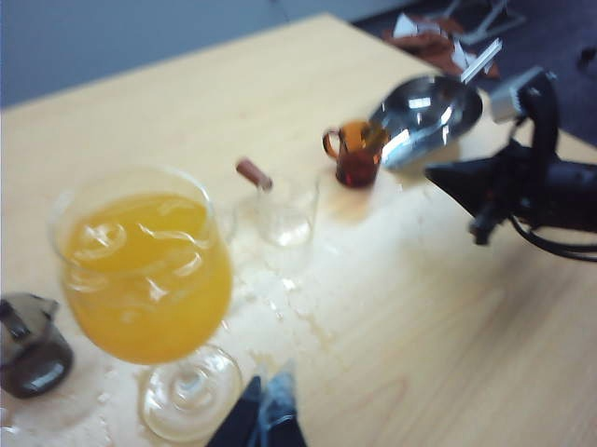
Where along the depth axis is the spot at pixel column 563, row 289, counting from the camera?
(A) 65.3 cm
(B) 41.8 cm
(B) 41.8 cm
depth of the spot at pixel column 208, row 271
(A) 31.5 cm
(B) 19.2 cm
(B) 19.2 cm
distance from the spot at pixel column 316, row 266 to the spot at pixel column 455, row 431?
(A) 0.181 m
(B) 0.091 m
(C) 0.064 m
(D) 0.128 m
(A) 0.181 m
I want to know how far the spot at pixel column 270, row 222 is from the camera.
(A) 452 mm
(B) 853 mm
(A) 452 mm
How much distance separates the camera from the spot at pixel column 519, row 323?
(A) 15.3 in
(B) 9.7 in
(A) 15.3 in
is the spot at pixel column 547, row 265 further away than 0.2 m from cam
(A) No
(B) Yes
(B) Yes
